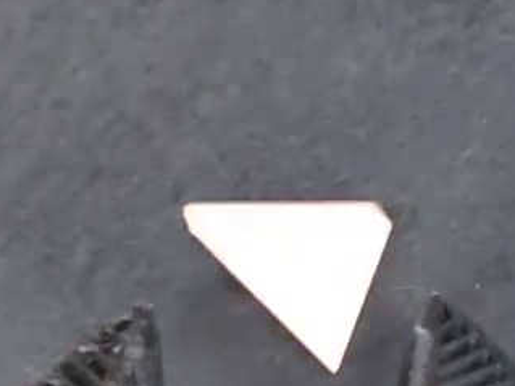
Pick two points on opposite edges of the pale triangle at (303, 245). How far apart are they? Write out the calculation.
True size ~ 2.5 cm
Edge pixels: (254, 295), (347, 201)
Size in the image = sqrt((347 - 254)**2 + (295 - 201)**2) = 132 px
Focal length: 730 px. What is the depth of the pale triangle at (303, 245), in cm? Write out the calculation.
Depth = focal length * true size / size in the image = 730 * 2.5 / 132 = 13.8 cm
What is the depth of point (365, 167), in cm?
12.9
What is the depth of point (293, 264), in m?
0.136
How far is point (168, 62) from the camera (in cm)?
11.8
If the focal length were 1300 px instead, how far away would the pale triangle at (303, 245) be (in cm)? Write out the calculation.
Depth = focal length * true size / size in the image = 1300 * 2.5 / 132 = 24.6 cm
